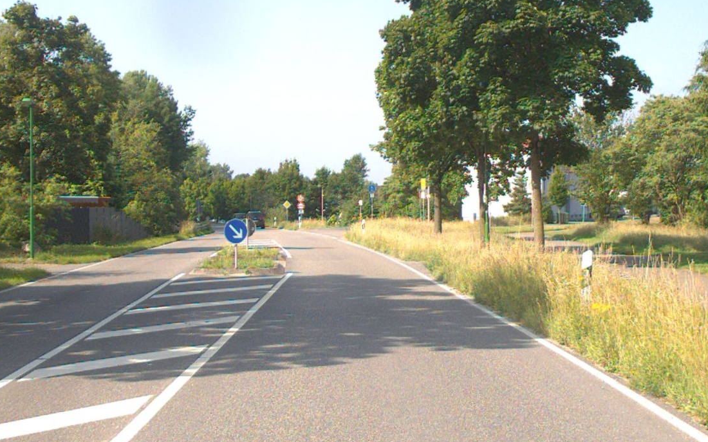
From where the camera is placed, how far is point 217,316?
52.5 ft

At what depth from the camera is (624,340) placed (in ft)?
35.3

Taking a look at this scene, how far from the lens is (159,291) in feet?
68.9

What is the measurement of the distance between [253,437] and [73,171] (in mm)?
33731

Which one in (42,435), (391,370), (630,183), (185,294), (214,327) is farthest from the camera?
(630,183)

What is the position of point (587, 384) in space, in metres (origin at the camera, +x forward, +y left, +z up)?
(9.74, -2.20, -1.47)

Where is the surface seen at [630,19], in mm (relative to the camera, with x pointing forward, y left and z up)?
(25796, -6909, 4797)

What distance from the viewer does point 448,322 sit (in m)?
15.4

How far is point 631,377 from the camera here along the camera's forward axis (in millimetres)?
9991

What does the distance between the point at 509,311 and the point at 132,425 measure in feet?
30.5

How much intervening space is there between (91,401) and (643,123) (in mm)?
48880

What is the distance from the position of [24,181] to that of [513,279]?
28949 millimetres

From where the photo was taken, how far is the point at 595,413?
8.35 meters

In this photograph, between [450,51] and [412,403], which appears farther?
[450,51]

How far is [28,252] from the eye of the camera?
113 feet

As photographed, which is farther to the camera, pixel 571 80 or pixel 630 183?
pixel 630 183

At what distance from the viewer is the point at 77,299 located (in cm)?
2010

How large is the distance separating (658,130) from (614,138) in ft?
25.6

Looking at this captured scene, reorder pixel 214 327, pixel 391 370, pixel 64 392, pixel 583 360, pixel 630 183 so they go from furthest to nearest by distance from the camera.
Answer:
pixel 630 183, pixel 214 327, pixel 583 360, pixel 391 370, pixel 64 392

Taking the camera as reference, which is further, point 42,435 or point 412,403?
point 412,403

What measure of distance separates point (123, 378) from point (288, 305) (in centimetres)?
819

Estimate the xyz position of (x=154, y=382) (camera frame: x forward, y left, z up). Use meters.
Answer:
(9.76, 1.86, -1.44)

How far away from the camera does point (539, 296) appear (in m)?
15.0
